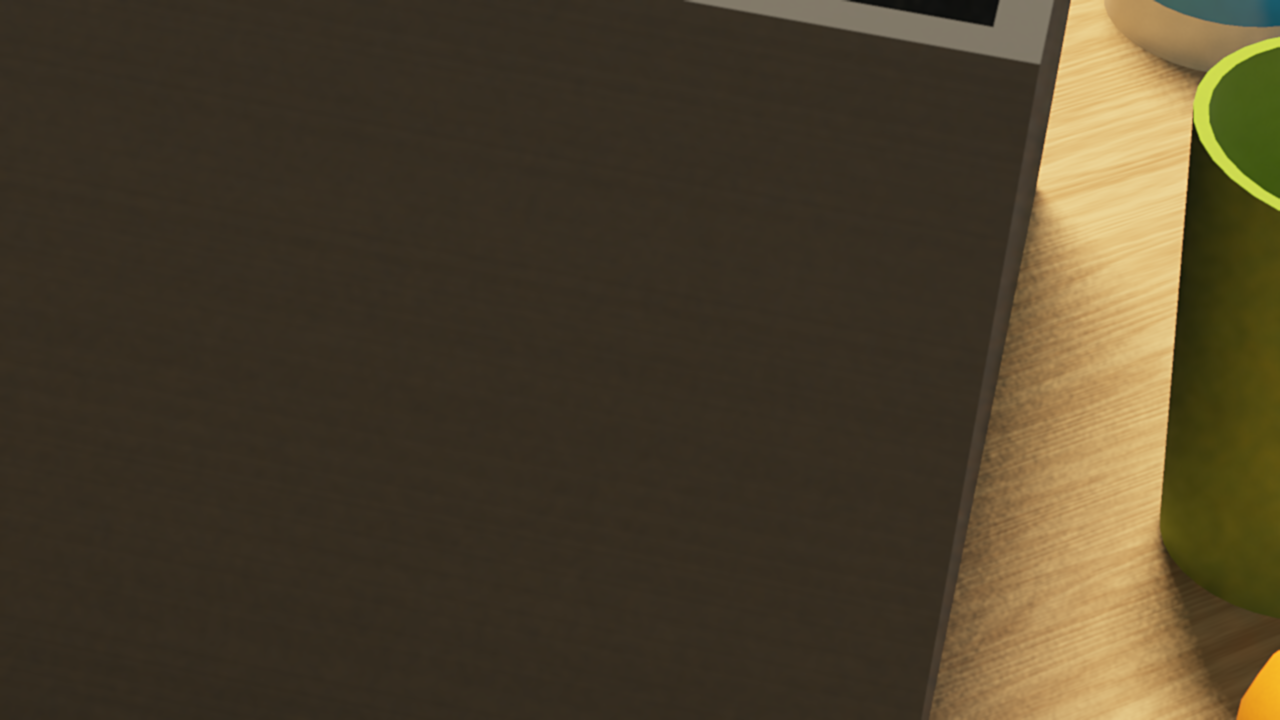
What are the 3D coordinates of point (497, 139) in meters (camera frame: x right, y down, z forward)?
(-0.021, -0.033, 0.536)

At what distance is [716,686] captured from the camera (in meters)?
0.592

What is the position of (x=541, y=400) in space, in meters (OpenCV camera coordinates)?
(-0.016, 0.006, 0.564)

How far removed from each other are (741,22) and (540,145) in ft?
0.129

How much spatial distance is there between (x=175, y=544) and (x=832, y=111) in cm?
14.7

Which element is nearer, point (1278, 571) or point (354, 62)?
point (354, 62)

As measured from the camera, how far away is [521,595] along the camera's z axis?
58.9cm

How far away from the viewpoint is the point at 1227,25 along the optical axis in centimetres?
91.8

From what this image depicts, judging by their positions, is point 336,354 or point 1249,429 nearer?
point 336,354

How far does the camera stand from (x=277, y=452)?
581mm

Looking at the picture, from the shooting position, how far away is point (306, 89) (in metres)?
0.537

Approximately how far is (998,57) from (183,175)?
13.0cm

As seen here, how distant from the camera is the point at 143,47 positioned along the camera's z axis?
539 millimetres

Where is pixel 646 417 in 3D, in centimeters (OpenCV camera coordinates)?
(0.1, 0.9, 56.1)

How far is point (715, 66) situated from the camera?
52.1 centimetres

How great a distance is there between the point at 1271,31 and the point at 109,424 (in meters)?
0.429

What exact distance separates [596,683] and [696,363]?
7.1cm

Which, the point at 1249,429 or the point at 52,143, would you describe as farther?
the point at 1249,429

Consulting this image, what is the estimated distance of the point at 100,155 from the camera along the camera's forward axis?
55.3 centimetres

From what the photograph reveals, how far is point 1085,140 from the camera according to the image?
2.943 feet
